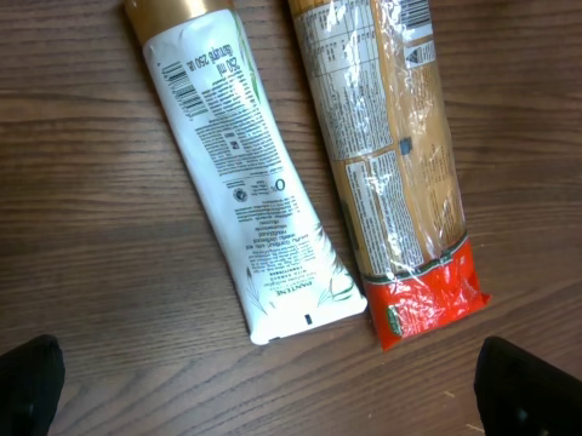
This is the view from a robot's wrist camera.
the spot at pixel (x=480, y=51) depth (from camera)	0.29 meters.
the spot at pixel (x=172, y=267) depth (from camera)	0.23 meters.
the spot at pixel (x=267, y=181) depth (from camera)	0.20 meters.
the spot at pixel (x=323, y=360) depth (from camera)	0.29 meters.
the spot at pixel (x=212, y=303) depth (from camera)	0.24 meters.
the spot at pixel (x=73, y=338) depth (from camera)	0.22 meters.
